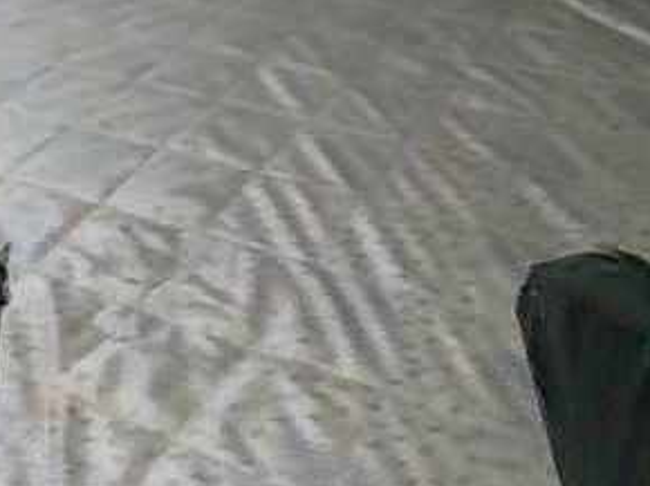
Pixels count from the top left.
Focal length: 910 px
As for pixel [310, 359] and pixel [149, 7], the farther away is pixel [149, 7].
Checking pixel [413, 440] against pixel [404, 263], the farther from the camera turns out to be pixel [404, 263].
The range from the camera to pixel [420, 296] is 683 millimetres.
Pixel [413, 363] appears at a camera distance of 630 millimetres.
The range from the camera to pixel [207, 281] is 685 millimetres.
A straight line from pixel [310, 359] to pixel [413, 440] would be 91 millimetres long.
